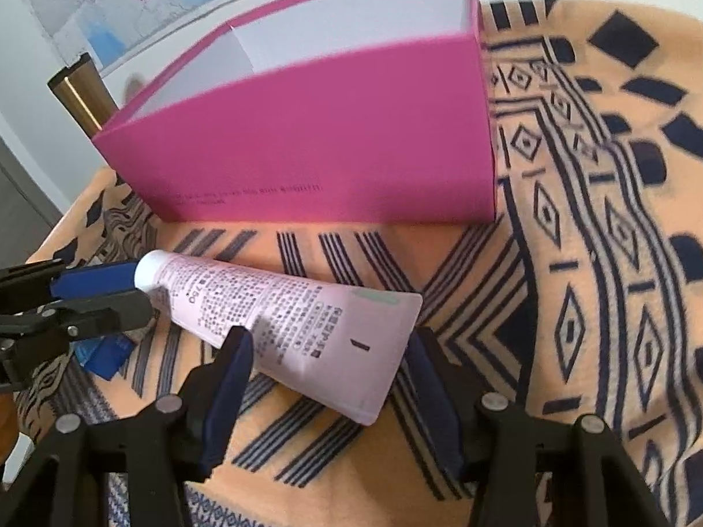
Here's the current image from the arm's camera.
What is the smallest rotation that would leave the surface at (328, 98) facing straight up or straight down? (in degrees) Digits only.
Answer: 88
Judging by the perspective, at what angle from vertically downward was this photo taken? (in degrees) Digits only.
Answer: 43
